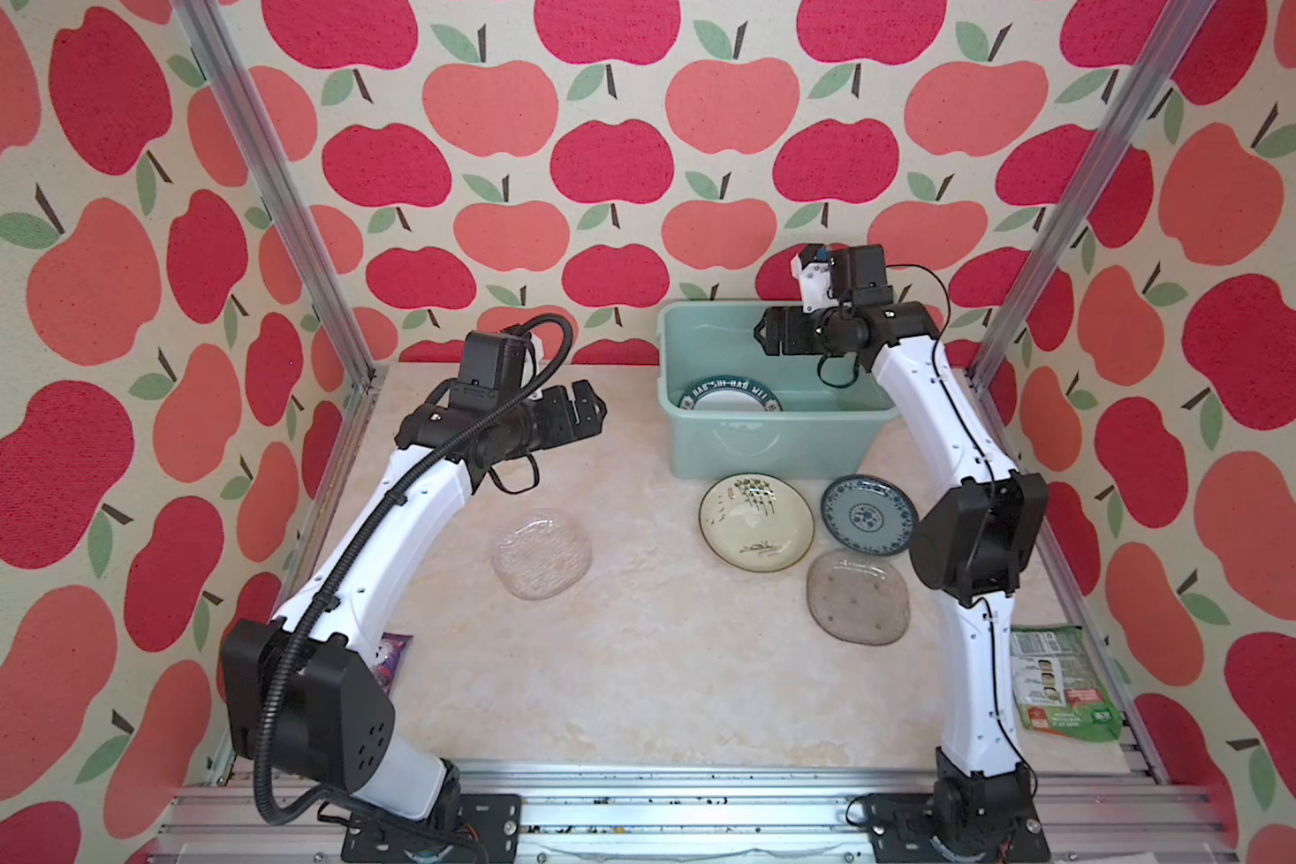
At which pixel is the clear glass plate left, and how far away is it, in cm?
(541, 551), 99.4 cm
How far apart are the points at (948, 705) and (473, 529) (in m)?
0.694
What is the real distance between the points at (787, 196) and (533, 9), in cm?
44.8
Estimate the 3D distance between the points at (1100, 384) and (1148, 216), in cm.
23.7
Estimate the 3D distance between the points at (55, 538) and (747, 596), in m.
0.800
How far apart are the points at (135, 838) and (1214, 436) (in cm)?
132.8
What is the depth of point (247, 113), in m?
0.875
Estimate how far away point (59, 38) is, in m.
0.612
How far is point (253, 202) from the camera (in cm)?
94.6
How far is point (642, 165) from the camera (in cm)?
98.1
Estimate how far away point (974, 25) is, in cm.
83.4
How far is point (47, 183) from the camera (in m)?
0.591
